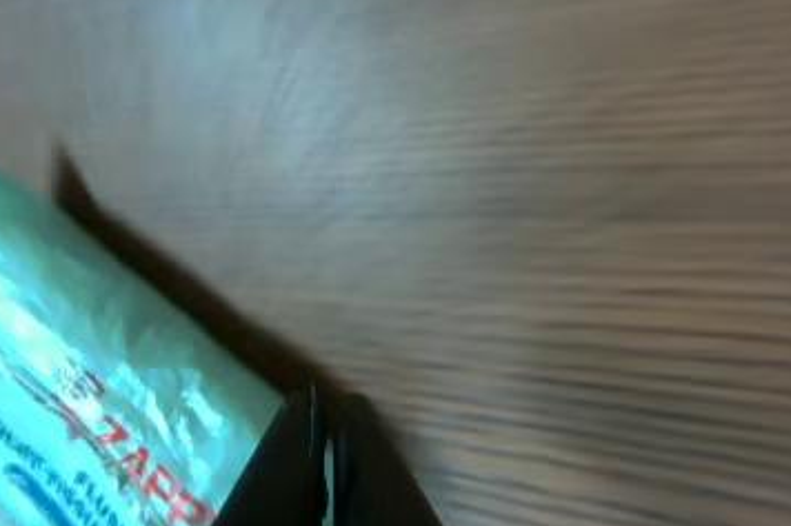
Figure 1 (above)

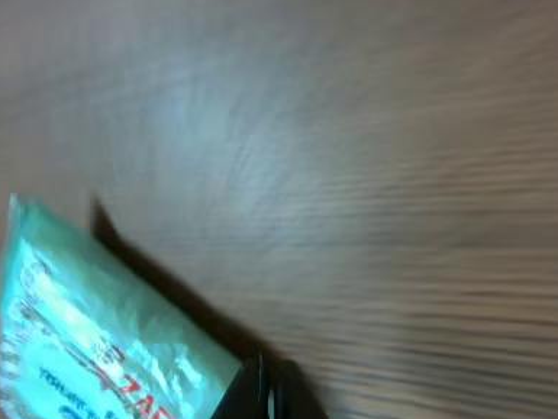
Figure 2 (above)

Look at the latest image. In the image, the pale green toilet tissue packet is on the left.
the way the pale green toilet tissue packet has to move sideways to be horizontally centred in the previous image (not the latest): right.
